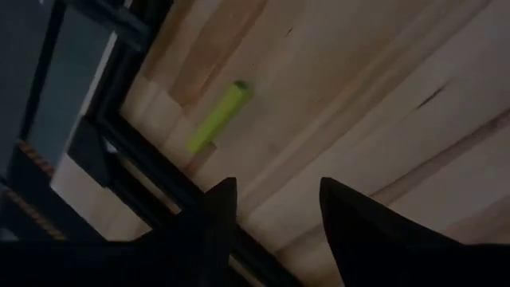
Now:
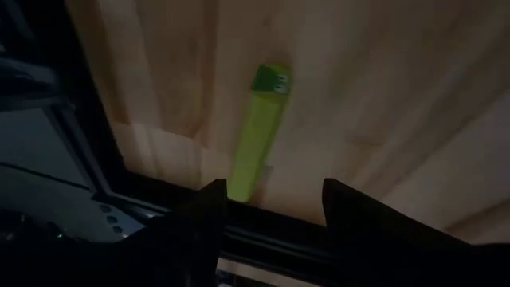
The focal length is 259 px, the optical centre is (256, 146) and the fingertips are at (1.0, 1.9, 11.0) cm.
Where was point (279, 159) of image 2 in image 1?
[224, 143]
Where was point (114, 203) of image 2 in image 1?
[97, 127]
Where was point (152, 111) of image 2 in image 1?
[170, 79]
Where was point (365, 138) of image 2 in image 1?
[274, 144]
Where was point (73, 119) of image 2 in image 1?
[129, 56]
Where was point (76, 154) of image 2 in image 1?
[106, 78]
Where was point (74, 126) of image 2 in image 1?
[124, 61]
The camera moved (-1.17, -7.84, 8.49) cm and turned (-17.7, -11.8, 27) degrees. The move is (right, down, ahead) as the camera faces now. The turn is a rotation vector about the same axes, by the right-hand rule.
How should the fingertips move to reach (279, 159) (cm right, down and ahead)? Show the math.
Same point in image 1: (224, 143)
Lens distortion: small
Without the rotation = (224, 143) rotated by (17.7, 11.8, -27) degrees = (259, 66)
Disparity in y = 66 − 159 = -93 px
Pixels from centre = 66 − 146 = -80 px
Depth = (focal length × move down − pixels from centre × move ahead) ÷ disparity = (259 × (-7.84) − (-80) × 8.49) ÷ (-93) = (-2030.56 − (-679.2)) ÷ (-93) = -1351.36 ÷ (-93) = 14.5 cm
Right of the camera = (x − centre x) × depth ÷ focal length = (279 − 256) × 14.5 ÷ 259 = 1.3 cm
Down from the camera = (y − centre y) × depth ÷ focal length = (159 − 146) × 14.5 ÷ 259 = 0.7 cm
From the fingertips = (right, down, depth) − fingertips = (1.3, 0.7, 14.5) − (1.0, 1.9, 11.0) = (0.3, -1.2, 3.5) cm
Between the fingers? no
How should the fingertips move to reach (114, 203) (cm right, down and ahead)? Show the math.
Same point in image 1: (97, 127)
Lens distortion: small
Without the rotation = (97, 127) rotated by (17.7, 11.8, -27) degrees = (149, 111)
Disparity in y = 111 − 203 = -92 px
Pixels from centre = 111 − 146 = -35 px
Depth = (focal length × move down − pixels from centre × move ahead) ÷ disparity = (259 × (-7.84) − (-35) × 8.49) ÷ (-92) = (-2030.56 − (-297.15)) ÷ (-92) = -1733.41 ÷ (-92) = 18.8 cm
Right of the camera ≈ -10.5 cm
Down from the camera ≈ 4.2 cm
From the fingertips = (right, down, depth) − fingertips = (-10.5, 4.2, 18.8) − (1.0, 1.9, 11.0) = (-11.5, 2.3, 7.8) cm
Between the fingers? no
